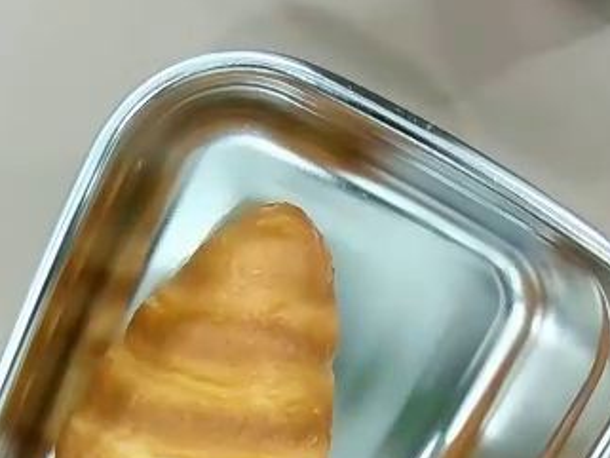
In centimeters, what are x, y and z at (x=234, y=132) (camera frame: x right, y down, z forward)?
(-1.7, -2.4, 17.2)

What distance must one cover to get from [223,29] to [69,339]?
90 mm

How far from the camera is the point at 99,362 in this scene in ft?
0.533

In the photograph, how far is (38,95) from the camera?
17.1cm

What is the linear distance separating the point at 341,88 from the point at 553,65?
89 millimetres

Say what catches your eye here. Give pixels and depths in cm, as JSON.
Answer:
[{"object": "steel airtight container", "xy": [546, 337], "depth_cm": 17.1}, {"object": "golden bread", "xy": [206, 434], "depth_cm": 14.7}]

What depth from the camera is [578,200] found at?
0.188 m

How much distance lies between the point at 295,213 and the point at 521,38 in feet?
0.265

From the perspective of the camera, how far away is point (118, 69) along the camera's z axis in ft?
0.566

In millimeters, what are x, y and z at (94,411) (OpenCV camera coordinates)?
(-50, 43, 154)

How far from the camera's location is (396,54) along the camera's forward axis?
0.178 meters

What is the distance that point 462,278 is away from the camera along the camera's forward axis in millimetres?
183

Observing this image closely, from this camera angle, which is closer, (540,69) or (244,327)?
(244,327)

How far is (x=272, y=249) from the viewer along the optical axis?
157 mm

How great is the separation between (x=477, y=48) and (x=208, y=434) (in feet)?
0.396

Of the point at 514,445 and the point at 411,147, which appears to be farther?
the point at 514,445

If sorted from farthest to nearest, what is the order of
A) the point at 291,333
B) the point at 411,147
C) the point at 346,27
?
the point at 346,27 > the point at 291,333 > the point at 411,147

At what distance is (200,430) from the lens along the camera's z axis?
0.482 feet
